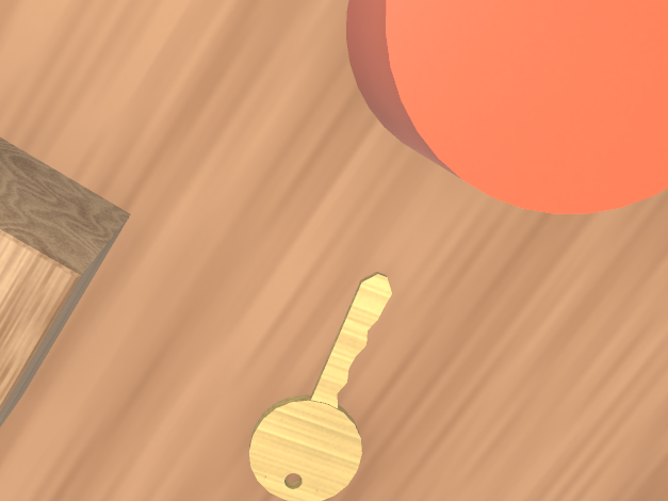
Q: How far from the camera would you say the cylinder seen at (555, 89) is? Reply in plain English.
A: 11.2 centimetres from the camera.
Q: From where the camera stands, is the key seen at (318, 418) or point (602, 7) closer? Reply in plain English.
A: Point (602, 7), by the look of it.
Q: What's the camera's distance to point (169, 164)? Reply in plain English.
A: Depth: 16.0 centimetres.
Q: distance from camera to point (92, 32)? Reply in plain English.
A: Roughly 15.2 centimetres.
Q: Is point (646, 221) more than 40 centimetres from where the picture was taken? Write 1 for yes and 0 for no.
A: 0
Q: Can you tell me whether point (190, 229) or point (507, 104) is closer to the camera? Reply in plain English.
A: The nearer one is point (507, 104).
Q: Report the depth value at point (179, 187). Reply in plain English.
A: Roughly 16.1 centimetres.
